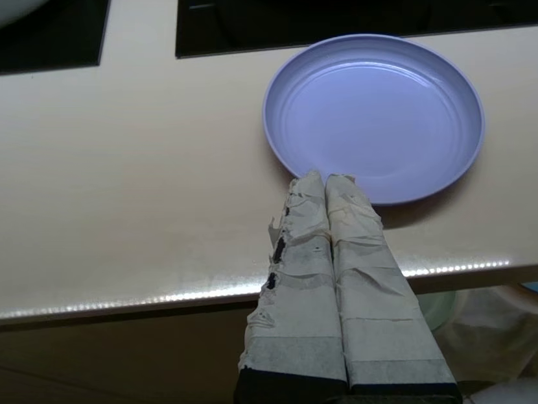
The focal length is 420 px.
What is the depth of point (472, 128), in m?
0.370
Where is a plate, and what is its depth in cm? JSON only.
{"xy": [372, 112], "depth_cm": 40.1}
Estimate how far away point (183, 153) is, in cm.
39.4
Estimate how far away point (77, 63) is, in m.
0.455
